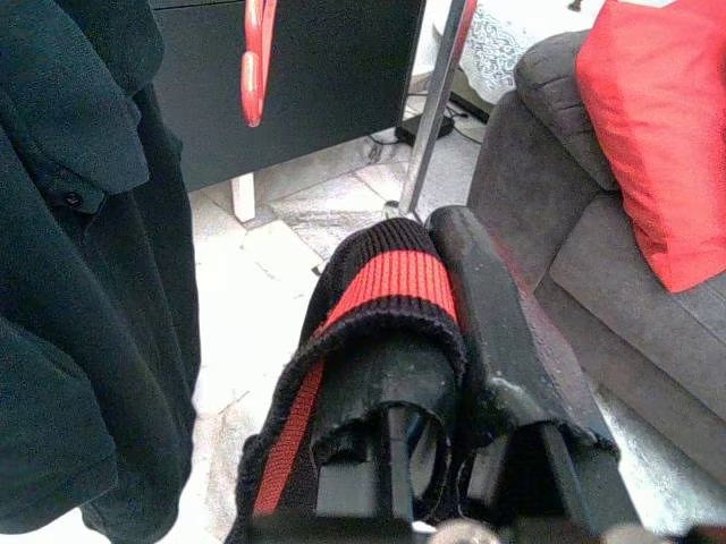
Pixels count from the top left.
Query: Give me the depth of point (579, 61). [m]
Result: 0.580
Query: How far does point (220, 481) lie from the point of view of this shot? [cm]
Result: 70.9
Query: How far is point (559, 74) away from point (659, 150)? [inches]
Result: 6.9
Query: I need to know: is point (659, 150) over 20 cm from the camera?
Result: Yes
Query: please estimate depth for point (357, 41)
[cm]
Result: 84.2
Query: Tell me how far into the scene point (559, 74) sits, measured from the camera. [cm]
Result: 64.0
